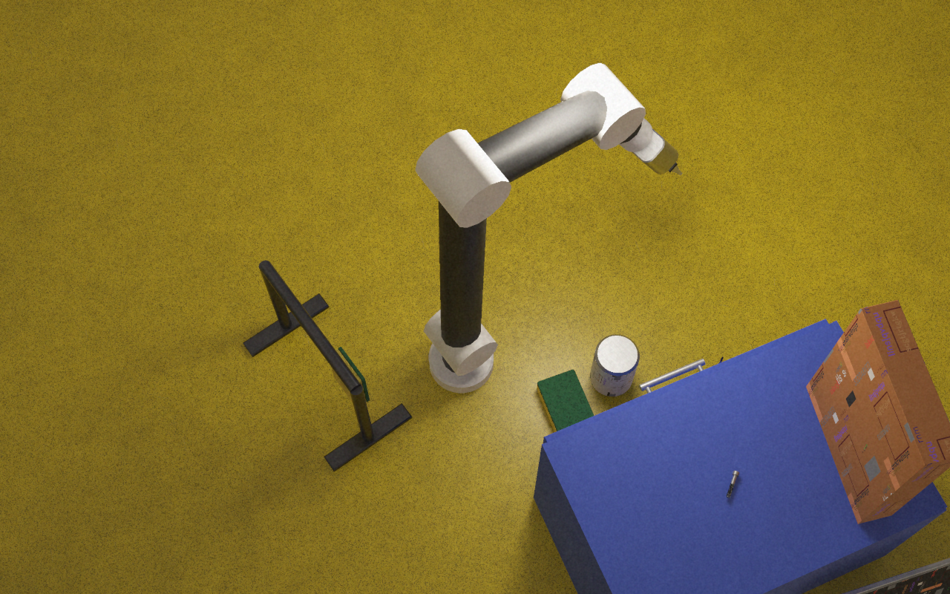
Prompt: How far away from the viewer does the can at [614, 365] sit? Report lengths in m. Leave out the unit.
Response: 2.08

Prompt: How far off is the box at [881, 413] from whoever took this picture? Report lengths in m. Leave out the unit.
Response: 1.61

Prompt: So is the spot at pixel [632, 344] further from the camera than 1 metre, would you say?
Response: yes

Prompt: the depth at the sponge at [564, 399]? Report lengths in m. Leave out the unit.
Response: 2.14

